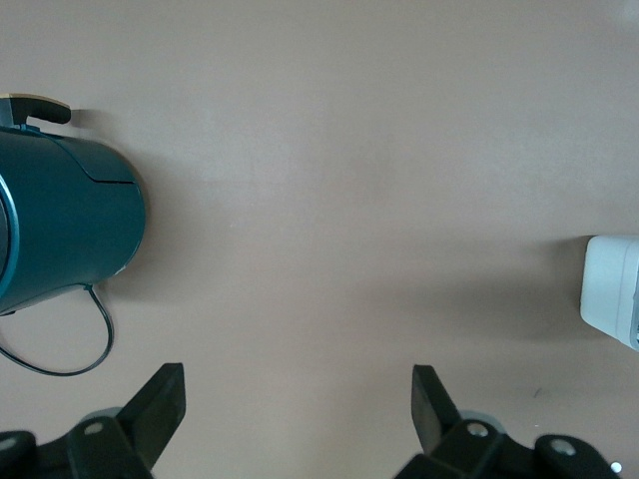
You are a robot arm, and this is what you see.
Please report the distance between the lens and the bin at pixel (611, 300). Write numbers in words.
Fifty-three centimetres.
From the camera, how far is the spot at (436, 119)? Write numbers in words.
Fifty-nine centimetres.
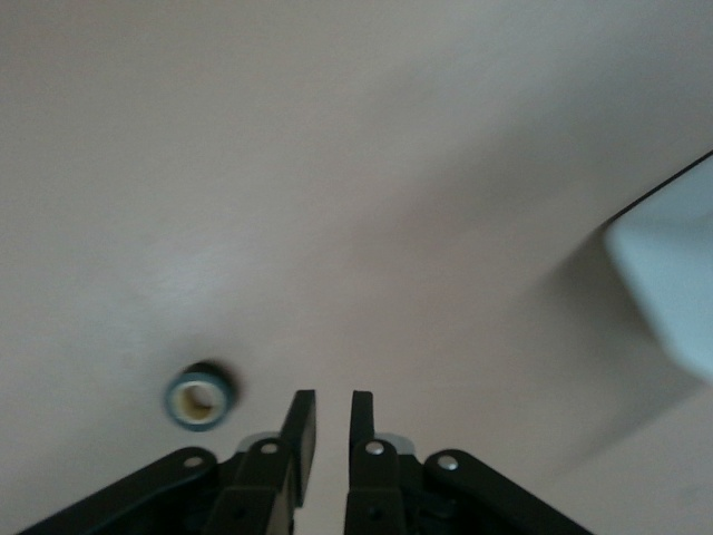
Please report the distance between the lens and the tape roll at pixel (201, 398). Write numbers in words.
Thirty-five centimetres.
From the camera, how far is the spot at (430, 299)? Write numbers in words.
Thirty-four centimetres.
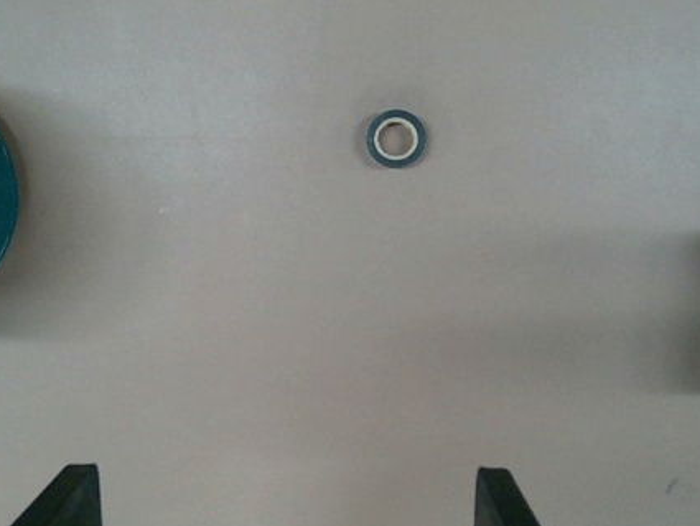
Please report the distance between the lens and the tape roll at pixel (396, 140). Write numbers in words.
Fifty-nine centimetres.
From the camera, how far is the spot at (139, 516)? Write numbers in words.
Sixty-five centimetres.
